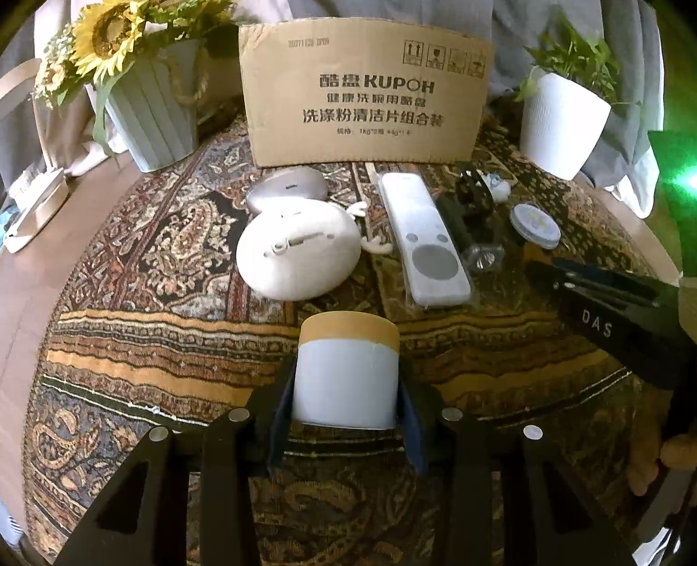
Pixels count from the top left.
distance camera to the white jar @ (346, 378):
8 centimeters
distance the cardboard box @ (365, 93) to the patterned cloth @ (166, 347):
25 centimeters
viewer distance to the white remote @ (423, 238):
18 centimeters
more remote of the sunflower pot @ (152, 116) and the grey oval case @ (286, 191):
The sunflower pot
